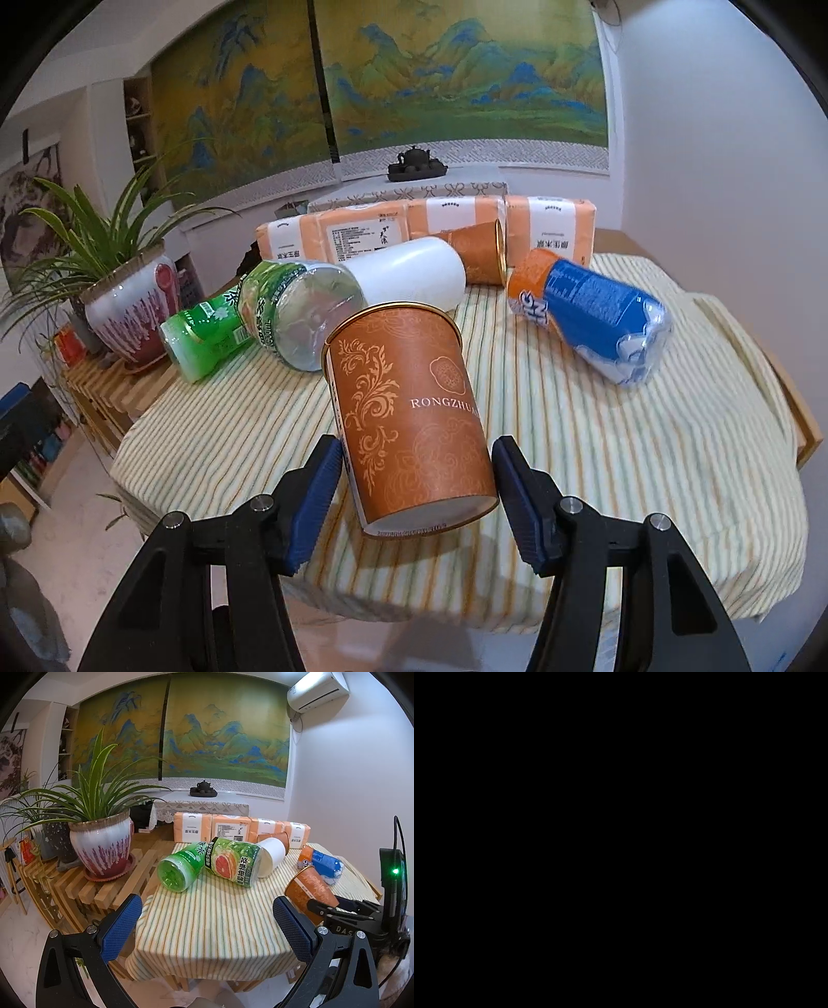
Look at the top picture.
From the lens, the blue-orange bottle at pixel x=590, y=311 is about 18.6 cm away.
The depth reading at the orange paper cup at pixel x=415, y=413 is 10.8 cm.
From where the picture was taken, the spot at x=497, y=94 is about 114.4 cm away.
